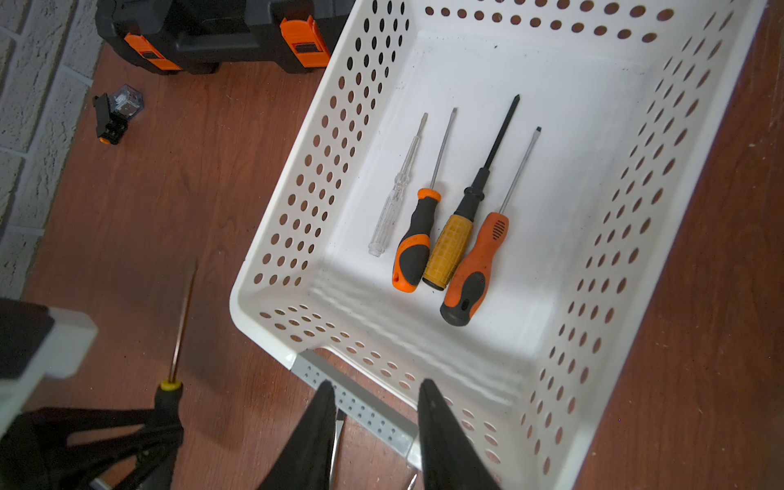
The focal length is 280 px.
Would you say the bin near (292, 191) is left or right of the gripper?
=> Easy: left.
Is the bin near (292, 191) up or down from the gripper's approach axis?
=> It's up.
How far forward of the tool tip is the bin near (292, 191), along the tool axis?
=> Roughly 13.3 cm ahead of the tips.
